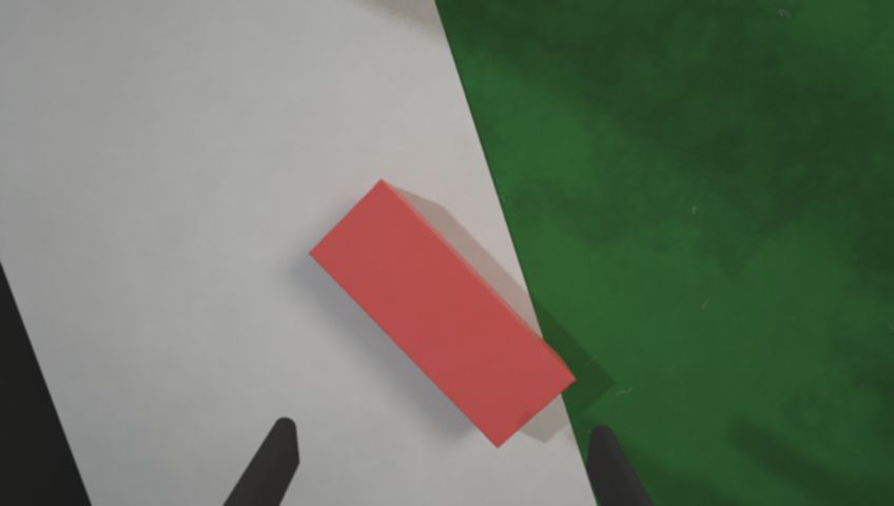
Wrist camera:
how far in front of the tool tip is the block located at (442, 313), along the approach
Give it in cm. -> 7.7cm
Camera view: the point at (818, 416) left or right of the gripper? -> Right
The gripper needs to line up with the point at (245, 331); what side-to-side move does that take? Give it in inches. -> Left by 4.5in
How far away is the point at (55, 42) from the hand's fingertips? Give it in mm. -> 298mm
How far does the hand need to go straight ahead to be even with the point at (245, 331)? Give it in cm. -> 10.9cm
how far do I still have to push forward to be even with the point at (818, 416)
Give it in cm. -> 8.4cm
